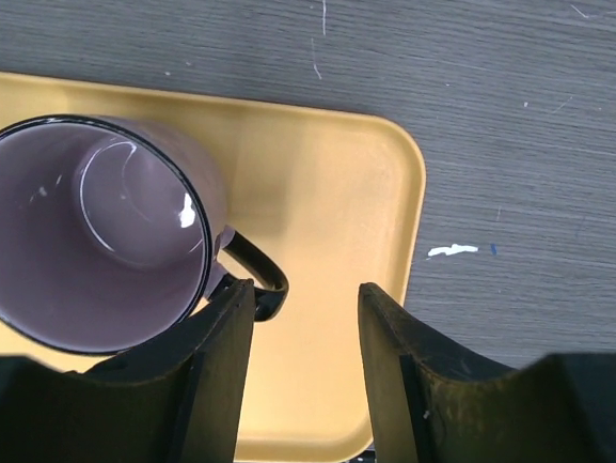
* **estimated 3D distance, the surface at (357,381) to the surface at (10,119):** 0.247 m
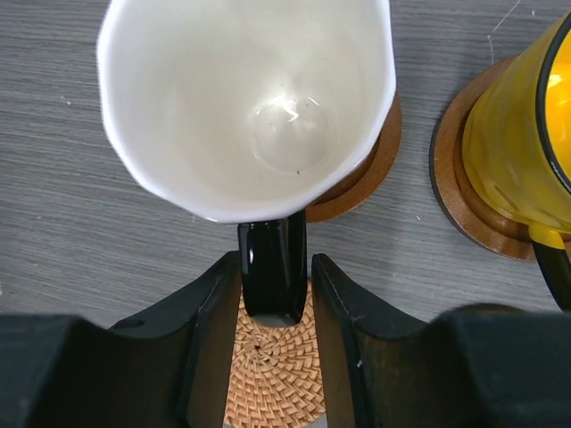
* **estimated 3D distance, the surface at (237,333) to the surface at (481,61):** 0.211 m
